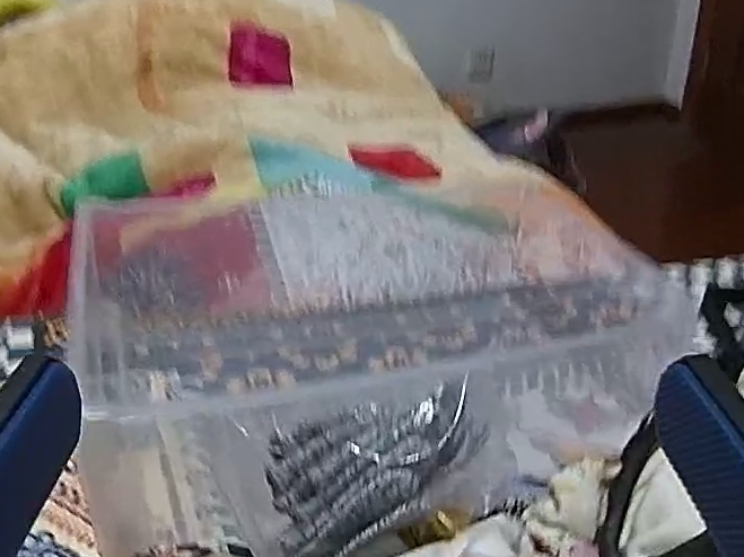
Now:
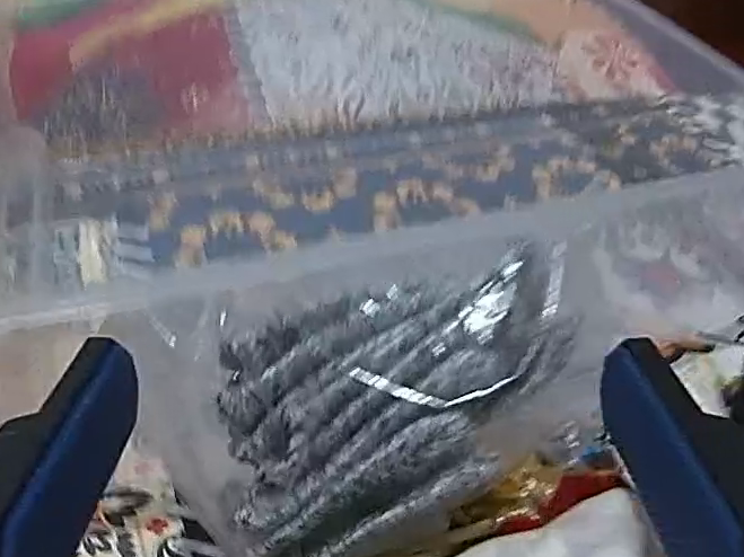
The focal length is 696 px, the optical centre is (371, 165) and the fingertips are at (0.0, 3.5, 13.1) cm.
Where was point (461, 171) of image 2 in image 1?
[434, 341]
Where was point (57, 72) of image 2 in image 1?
[111, 255]
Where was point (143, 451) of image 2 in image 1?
[206, 519]
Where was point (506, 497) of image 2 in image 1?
[444, 533]
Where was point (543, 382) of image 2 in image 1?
[465, 461]
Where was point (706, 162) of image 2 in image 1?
[629, 322]
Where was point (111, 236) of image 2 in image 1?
[173, 383]
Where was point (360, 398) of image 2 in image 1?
[352, 463]
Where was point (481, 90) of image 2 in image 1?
[455, 277]
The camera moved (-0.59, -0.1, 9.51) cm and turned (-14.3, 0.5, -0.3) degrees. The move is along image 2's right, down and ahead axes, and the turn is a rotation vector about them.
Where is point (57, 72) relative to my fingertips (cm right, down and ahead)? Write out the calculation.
Match in image 1: (111, 255)
Lens distortion: too large to triangulate
Depth ≈ 24.2 cm
Right of the camera ≈ -11.9 cm
Down from the camera ≈ -3.5 cm
Offset = (right, down, depth) - fingertips = (-11.9, -3.5, 24.2) - (0.0, 3.5, 13.1) = (-11.9, -7.0, 11.1) cm
Between the fingers? no
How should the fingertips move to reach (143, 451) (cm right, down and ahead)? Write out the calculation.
Match in image 1: (206, 519)
Lens distortion: too large to triangulate
Depth ≈ 14.6 cm
Right of the camera ≈ -5.3 cm
Down from the camera ≈ 6.7 cm
Offset = (right, down, depth) - fingertips = (-5.3, 6.7, 14.6) - (0.0, 3.5, 13.1) = (-5.3, 3.2, 1.5) cm
Between the fingers? no
